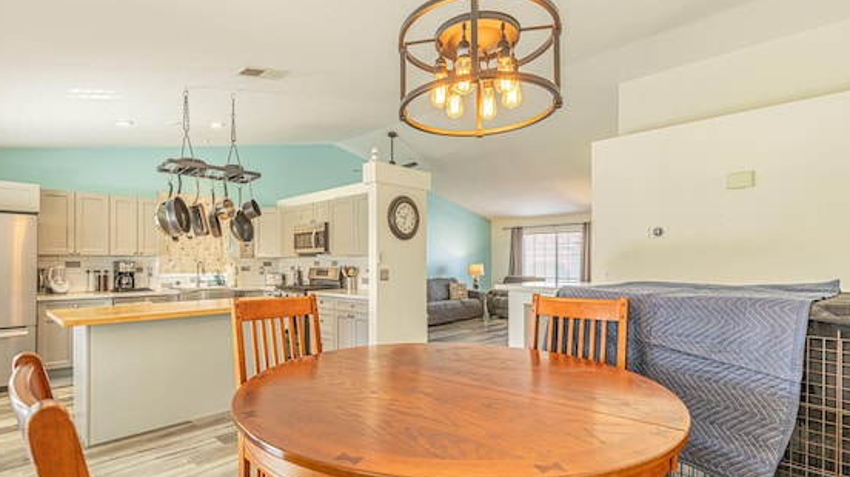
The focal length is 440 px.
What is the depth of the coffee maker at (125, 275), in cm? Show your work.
Opposite edges: (124, 259), (124, 291)
True span ≈ 38.8 cm
Span in pixels = 291 − 259 = 32 px
Distance = focal length × true span / span in pixels = 440 × 38.8 / 32 = 533.5 cm
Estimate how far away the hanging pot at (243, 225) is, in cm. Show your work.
Opposite edges: (242, 211), (242, 243)
True span ≈ 26.4 cm
Span in pixels = 243 − 211 = 32 px
Distance = focal length × true span / span in pixels = 440 × 26.4 / 32 = 363.0 cm
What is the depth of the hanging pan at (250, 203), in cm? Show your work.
Opposite edges: (247, 183), (259, 216)
True span ≈ 29.8 cm
Span in pixels = √((259 − 247)² + (216 − 183)²) = 35 px
Distance = focal length × true span / span in pixels = 440 × 29.8 / 35 = 374.6 cm
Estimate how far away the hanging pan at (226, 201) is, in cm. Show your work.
Opposite edges: (222, 181), (235, 214)
True span ≈ 29.8 cm
Span in pixels = √((235 − 222)² + (214 − 181)²) = 35 px
Distance = focal length × true span / span in pixels = 440 × 29.8 / 35 = 374.6 cm
